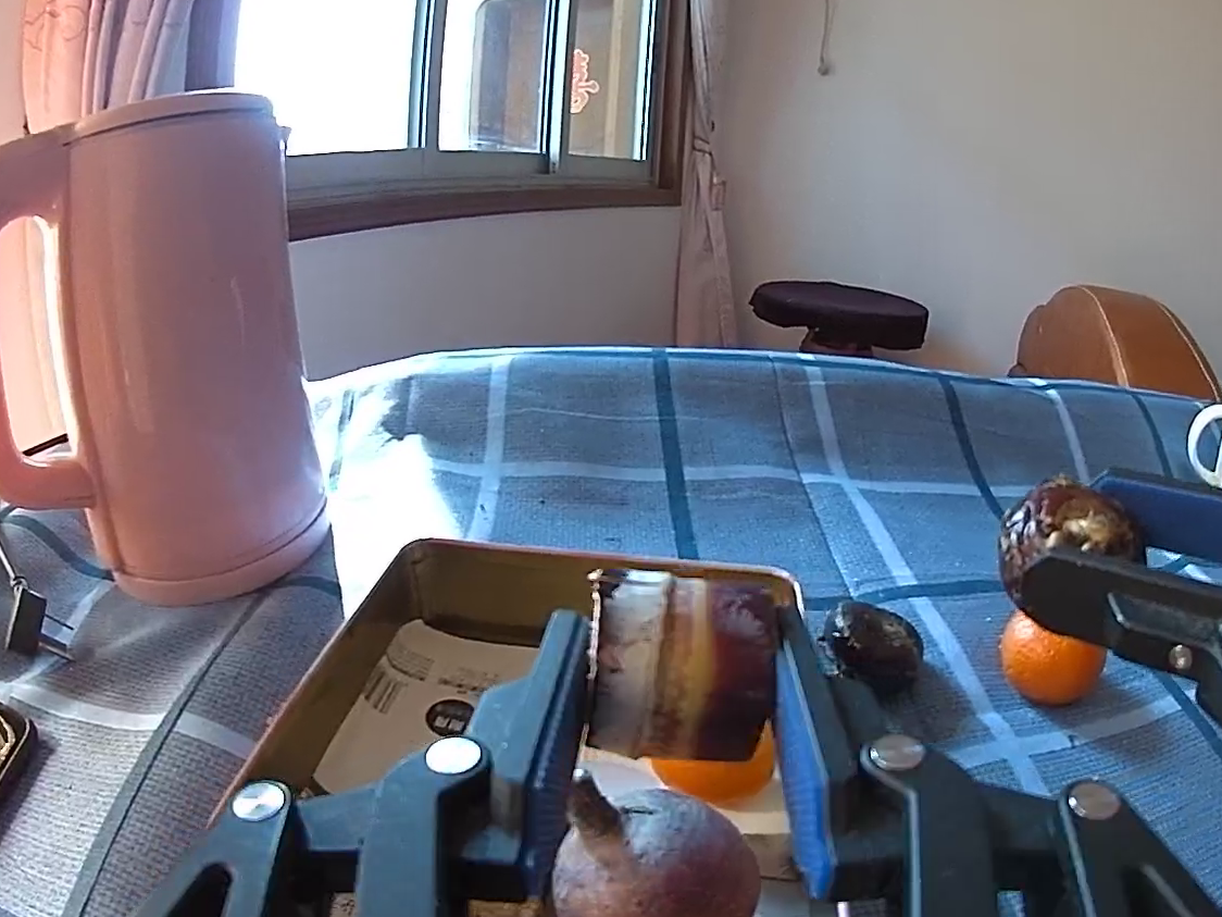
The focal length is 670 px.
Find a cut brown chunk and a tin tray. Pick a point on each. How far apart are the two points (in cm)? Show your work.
Cut brown chunk: at (680, 664), depth ≈ 10.2 cm
Tin tray: at (391, 620), depth ≈ 22.8 cm
Gap in the image plane ≈ 11.1 cm
Depth gap = 22.8 - 10.2 = 12.6 cm
Total distance = √(gap in the image plane² + depth gap²) = √(11.1² + 12.6²) = 16.8 cm
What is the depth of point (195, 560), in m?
0.25
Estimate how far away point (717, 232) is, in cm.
238.8
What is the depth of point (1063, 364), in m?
1.53
